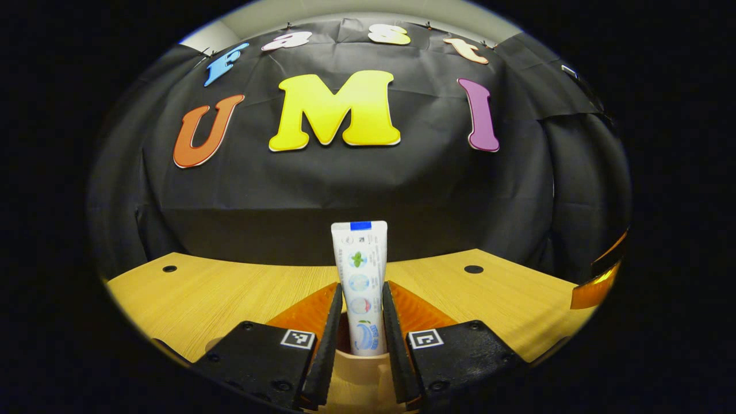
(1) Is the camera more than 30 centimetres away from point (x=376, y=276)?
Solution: No
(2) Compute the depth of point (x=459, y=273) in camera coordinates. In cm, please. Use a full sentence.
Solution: Point (x=459, y=273) has a depth from the camera of 35.6 centimetres.
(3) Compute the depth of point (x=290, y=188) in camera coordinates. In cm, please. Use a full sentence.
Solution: Seen from the camera, point (x=290, y=188) lies at a depth of 41.9 centimetres.
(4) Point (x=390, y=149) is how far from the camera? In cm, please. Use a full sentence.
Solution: From the viewpoint of this photo, point (x=390, y=149) is 44.4 centimetres away.
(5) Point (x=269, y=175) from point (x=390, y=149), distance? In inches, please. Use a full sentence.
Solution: The real-world distance between point (x=269, y=175) and point (x=390, y=149) is approximately 12.5 inches.
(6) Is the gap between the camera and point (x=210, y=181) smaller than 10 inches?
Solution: No
